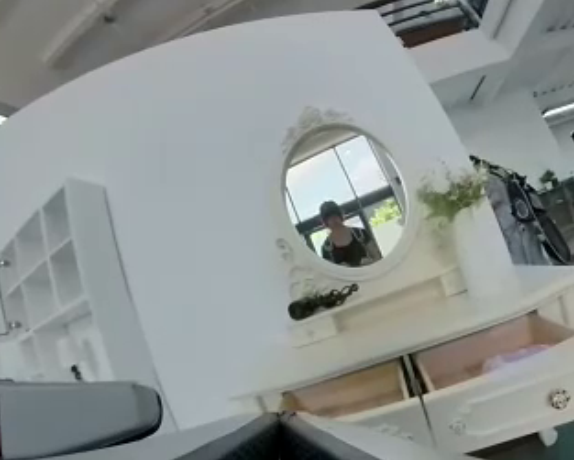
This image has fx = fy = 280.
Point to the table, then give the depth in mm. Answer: 468,336, 548 millimetres
